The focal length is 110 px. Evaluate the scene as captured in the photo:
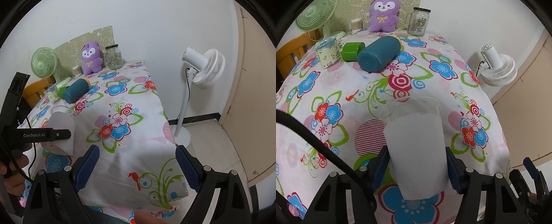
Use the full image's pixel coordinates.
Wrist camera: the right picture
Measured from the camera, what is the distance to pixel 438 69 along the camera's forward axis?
0.259 meters

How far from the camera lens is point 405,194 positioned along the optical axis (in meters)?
0.084

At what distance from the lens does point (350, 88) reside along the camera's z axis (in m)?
0.179

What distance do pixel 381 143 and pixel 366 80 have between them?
0.432ft

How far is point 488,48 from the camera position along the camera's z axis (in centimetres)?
42.7

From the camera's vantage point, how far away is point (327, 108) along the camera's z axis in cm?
14.8

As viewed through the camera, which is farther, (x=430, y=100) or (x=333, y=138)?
(x=430, y=100)

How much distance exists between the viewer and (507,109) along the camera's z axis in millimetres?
814

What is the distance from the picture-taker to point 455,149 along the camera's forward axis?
0.498 feet

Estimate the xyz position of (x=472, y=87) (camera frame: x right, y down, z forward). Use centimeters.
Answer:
(15.4, -6.8, 25.2)

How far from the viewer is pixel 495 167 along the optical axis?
0.144m

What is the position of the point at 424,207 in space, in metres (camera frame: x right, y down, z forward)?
(0.014, 0.125, 0.099)

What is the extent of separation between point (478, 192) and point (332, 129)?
191 mm

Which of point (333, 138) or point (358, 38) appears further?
point (358, 38)

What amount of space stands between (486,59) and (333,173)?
2.507 ft

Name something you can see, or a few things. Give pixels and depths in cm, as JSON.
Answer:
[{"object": "cup", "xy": [417, 152], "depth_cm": 8.6}]

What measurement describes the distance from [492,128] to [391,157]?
0.217m

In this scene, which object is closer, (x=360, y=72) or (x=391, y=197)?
(x=391, y=197)
